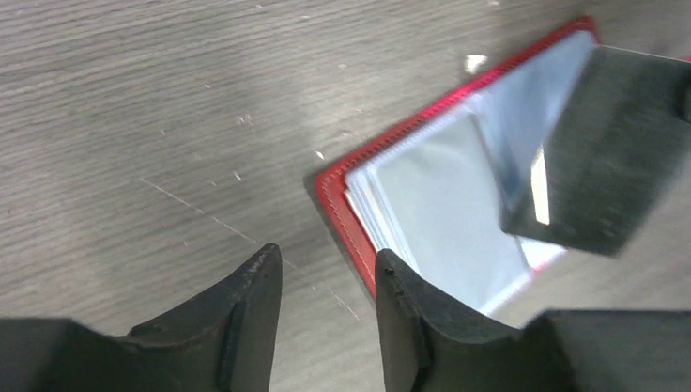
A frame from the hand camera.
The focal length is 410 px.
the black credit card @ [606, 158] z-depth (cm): 15.9
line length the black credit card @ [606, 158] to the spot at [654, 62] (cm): 3.6
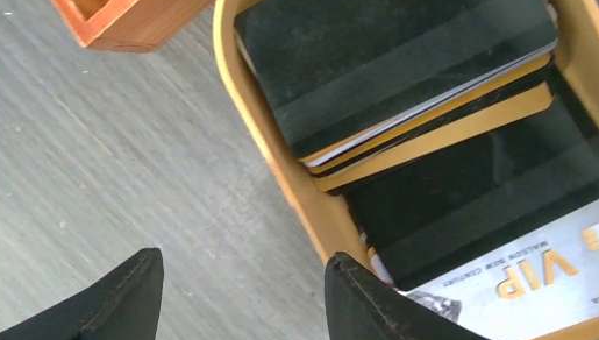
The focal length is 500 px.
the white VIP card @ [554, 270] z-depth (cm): 18.1
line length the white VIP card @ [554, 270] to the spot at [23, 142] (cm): 23.7
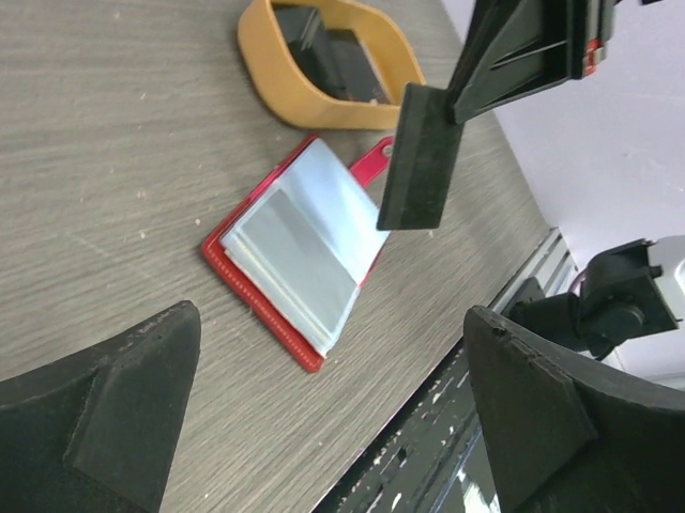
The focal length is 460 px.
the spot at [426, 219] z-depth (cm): 29.0
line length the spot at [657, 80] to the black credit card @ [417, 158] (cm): 54.2
